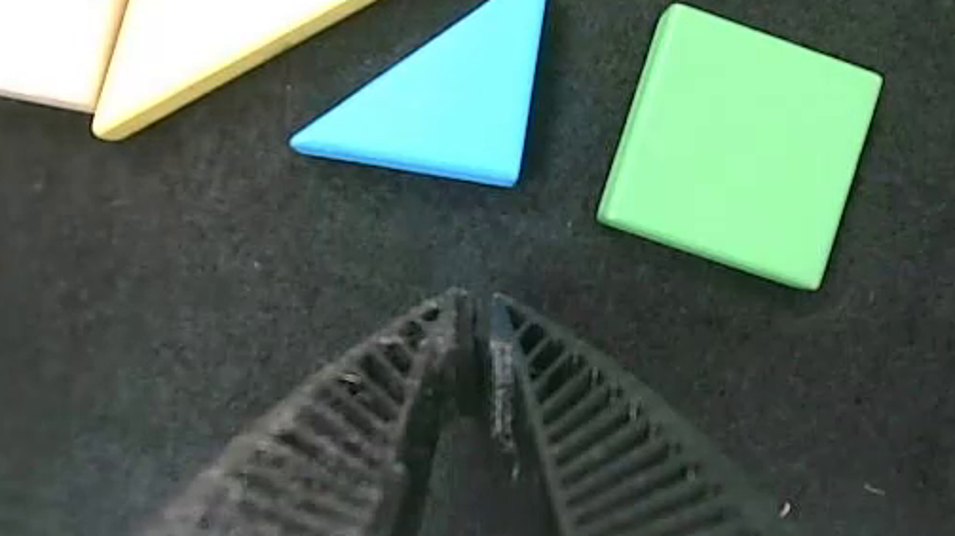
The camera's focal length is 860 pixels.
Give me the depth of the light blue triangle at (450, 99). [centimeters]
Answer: 12.8cm
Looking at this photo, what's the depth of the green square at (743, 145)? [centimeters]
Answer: 13.0cm
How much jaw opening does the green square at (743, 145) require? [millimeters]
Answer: 36mm
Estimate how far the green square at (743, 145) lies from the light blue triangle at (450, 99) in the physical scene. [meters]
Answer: 0.045m
